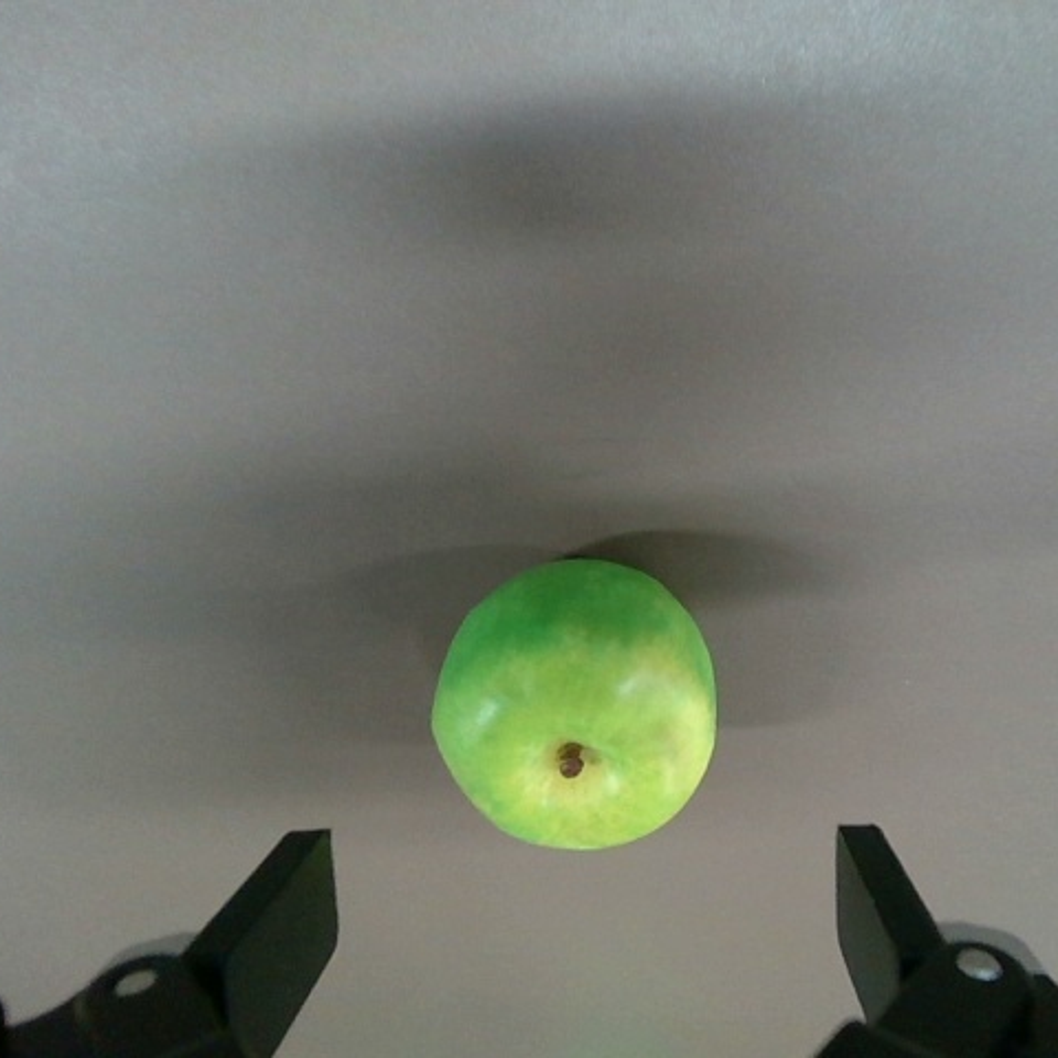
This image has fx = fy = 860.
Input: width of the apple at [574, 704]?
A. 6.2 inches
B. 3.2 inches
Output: B
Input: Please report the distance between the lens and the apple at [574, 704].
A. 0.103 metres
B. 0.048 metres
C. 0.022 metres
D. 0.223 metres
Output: D
